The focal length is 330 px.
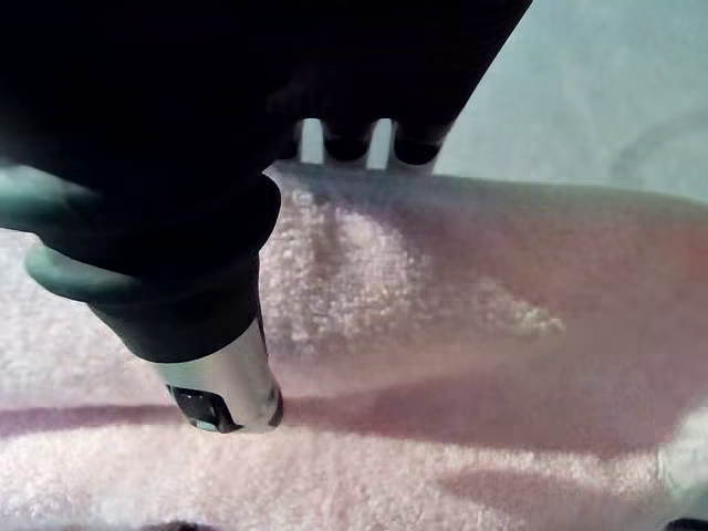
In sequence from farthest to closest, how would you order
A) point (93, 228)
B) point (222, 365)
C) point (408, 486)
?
1. point (408, 486)
2. point (222, 365)
3. point (93, 228)

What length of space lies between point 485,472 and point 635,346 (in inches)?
3.74

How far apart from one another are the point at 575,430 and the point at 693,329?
3.14 inches

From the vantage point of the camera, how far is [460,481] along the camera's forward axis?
14.9 cm

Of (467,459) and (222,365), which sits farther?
(467,459)

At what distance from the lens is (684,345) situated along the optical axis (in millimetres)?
167

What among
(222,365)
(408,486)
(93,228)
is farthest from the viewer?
(408,486)

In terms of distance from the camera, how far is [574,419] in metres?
0.159

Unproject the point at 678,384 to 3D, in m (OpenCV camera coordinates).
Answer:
(0.173, 0.055, 0.170)

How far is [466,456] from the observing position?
15.0 cm

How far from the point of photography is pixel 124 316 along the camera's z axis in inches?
2.26

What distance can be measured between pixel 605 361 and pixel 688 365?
0.187ft

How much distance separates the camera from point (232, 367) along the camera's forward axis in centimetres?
7.4

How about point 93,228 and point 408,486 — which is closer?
point 93,228

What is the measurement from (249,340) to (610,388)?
175 millimetres

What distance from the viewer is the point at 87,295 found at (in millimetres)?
53

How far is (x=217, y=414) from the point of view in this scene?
0.081m

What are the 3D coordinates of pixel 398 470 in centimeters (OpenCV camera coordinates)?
(2.3, 8.3, 14.3)

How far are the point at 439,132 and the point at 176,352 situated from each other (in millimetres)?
88

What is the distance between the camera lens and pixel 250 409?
8.7 cm

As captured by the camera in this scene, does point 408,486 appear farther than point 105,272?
Yes

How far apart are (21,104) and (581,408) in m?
0.209

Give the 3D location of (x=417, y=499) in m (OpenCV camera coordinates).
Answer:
(0.031, 0.095, 0.143)
